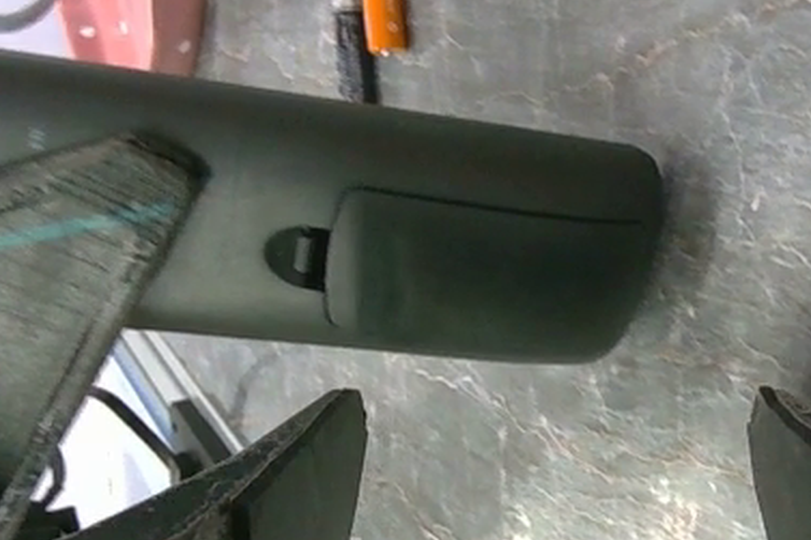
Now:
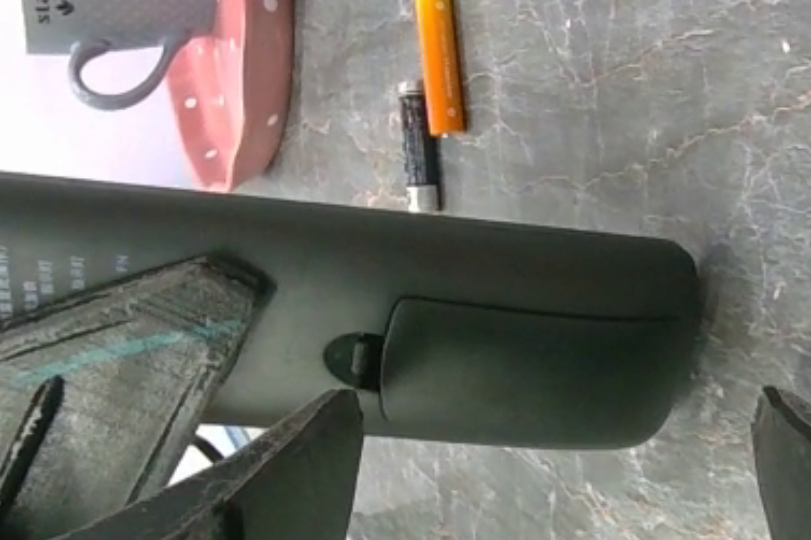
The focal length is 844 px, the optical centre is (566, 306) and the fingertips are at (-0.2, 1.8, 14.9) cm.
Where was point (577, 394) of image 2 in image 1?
[537, 304]
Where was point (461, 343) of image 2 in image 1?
[415, 241]
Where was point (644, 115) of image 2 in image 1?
[611, 21]
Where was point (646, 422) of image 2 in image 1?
[607, 337]
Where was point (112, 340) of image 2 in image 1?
[26, 223]
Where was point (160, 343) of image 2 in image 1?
[81, 227]
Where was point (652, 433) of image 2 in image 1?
[613, 348]
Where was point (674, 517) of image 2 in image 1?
[637, 445]
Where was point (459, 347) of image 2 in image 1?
[413, 246]
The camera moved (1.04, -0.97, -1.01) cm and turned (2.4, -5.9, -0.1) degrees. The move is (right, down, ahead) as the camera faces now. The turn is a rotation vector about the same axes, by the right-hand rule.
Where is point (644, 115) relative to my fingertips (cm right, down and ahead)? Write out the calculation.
In image 1: (611, 21)
Lens distortion: small
With the camera's turn undone = (611, 21) rotated by (-2.4, 5.9, 0.1) degrees = (698, 57)
Disparity in y = 57 - 115 = -58 px
Pixels from centre = 57 - 306 = -249 px
Depth = (focal length * move down - pixels from centre * move ahead) / disparity = (844 * (-0.97) - (-249) * (-1.01)) / (-58) = (-818.68 - 251.49) / (-58) = -1070.17 / (-58) = 18.5 cm
Right of the camera = (x - centre x) * depth / focal length = (644 - 566) * 18.5 / 844 = 1.7 cm
Down from the camera = (y - centre y) * depth / focal length = (115 - 306) * 18.5 / 844 = -4.2 cm
Offset = (right, down, depth) - fingertips = (1.7, -4.2, 18.5) - (-0.2, 1.8, 14.9) = (1.9, -6.0, 3.6) cm
Between the fingers? no
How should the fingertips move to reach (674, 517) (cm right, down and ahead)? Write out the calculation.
In image 1: (637, 445)
Lens distortion: small
With the camera's turn undone = (637, 445) rotated by (-2.4, 5.9, 0.1) degrees = (726, 484)
Disparity in x = 726 - 674 = 52 px
Pixels from centre = 726 - 566 = 160 px
Depth = (focal length * move right - pixels from centre * move ahead) / disparity = (844 * 1.04 - 160 * (-1.01)) / 52 = (877.76 - (-161.6)) / 52 = 1039.36 / 52 = 20.0 cm
Right of the camera = (x - centre x) * depth / focal length = (674 - 566) * 20.0 / 844 = 2.6 cm
Down from the camera = (y - centre y) * depth / focal length = (517 - 306) * 20.0 / 844 = 5.0 cm
Offset = (right, down, depth) - fingertips = (2.6, 5.0, 20.0) - (-0.2, 1.8, 14.9) = (2.8, 3.2, 5.1) cm
Between the fingers? no
